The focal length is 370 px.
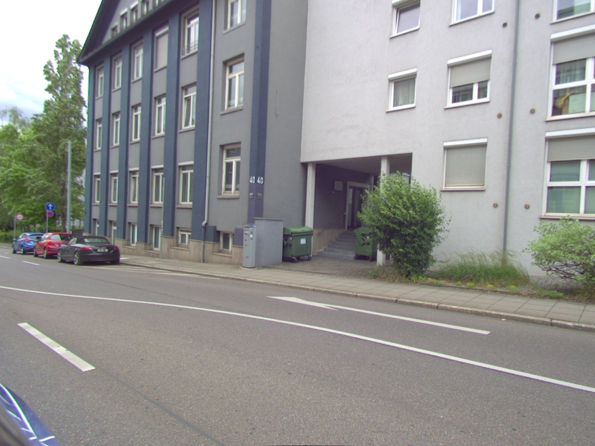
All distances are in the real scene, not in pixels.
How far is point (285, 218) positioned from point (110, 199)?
604 inches

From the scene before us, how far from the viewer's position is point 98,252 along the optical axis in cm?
1715

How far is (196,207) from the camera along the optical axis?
58.7ft

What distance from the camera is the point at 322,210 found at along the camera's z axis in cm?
1835

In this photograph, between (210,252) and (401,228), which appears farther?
(210,252)

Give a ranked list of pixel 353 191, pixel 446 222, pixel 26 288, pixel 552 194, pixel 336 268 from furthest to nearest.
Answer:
pixel 353 191
pixel 336 268
pixel 446 222
pixel 552 194
pixel 26 288

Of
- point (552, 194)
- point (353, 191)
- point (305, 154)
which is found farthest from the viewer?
point (353, 191)

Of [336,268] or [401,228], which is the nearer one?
[401,228]

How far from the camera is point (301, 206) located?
17.2 meters

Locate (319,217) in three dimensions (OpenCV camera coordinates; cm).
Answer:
(112, -26, 1828)

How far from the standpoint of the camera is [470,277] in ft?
32.4

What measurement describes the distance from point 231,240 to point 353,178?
760 centimetres

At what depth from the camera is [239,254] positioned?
1560 cm

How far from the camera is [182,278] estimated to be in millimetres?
12943

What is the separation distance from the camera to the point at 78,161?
3663cm

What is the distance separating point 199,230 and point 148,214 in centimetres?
571

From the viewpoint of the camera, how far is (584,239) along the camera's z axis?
7877mm

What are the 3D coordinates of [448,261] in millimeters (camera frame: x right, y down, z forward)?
(4429, 1099, 10713)

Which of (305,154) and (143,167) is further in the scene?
(143,167)

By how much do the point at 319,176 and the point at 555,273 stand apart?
10688 mm

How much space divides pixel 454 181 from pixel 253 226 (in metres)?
7.43

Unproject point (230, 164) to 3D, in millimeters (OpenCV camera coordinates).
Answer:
(-3338, -2816, 18544)

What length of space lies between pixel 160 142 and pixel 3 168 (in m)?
32.4
